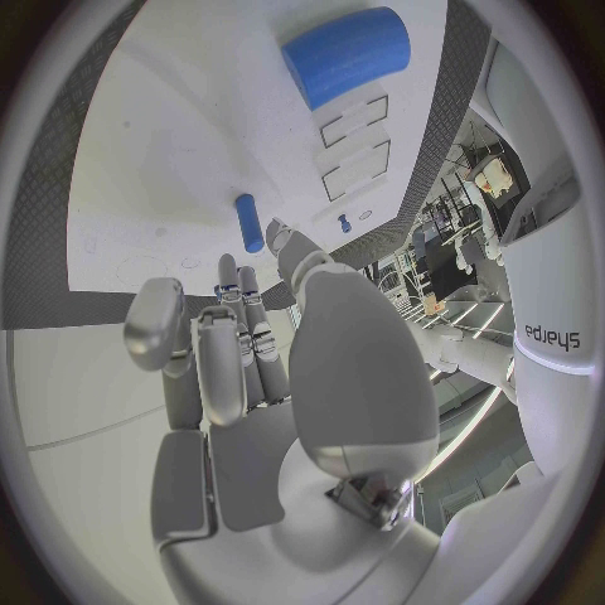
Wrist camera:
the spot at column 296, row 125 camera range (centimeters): 9.7
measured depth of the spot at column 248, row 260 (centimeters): 24.9
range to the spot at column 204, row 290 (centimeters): 27.6
